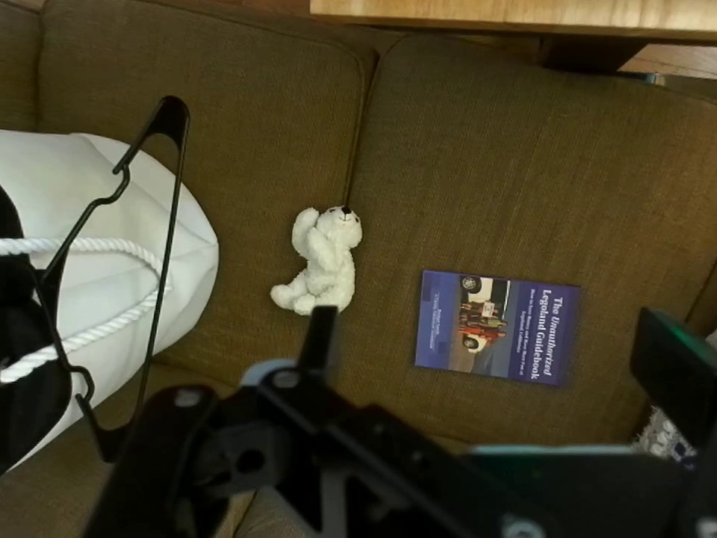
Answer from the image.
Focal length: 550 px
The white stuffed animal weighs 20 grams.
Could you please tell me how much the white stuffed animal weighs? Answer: 20 grams
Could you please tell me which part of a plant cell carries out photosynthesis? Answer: Photosynthesis takes place in the chloroplasts.
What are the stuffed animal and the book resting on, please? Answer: Brown couch cushions
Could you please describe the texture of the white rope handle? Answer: Twisted, spiraling strands
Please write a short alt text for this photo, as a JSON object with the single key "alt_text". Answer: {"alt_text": "A small white plush bear and a Legoland guidebook lying near a black hanger and a white bag with a rope handle."}
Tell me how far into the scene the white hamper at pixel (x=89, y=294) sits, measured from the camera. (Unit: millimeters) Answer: Around 627 mm
